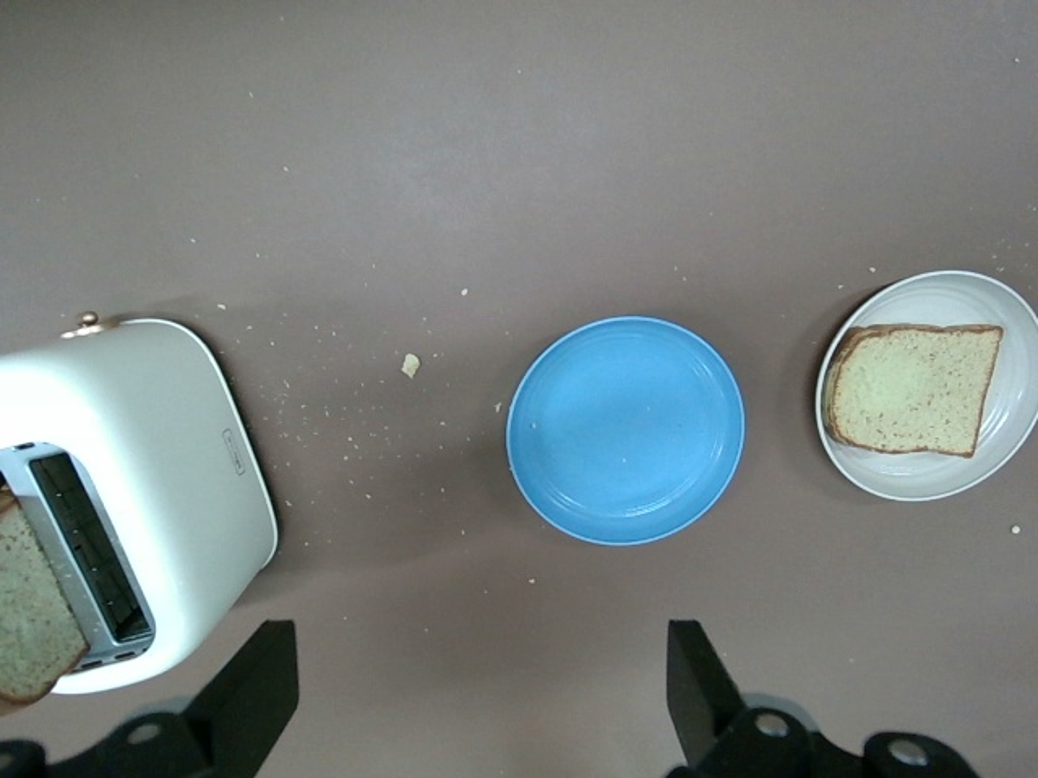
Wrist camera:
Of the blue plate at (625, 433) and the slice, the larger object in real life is the blue plate.
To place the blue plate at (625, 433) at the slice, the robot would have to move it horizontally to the right in the image.
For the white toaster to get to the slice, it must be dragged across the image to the right.
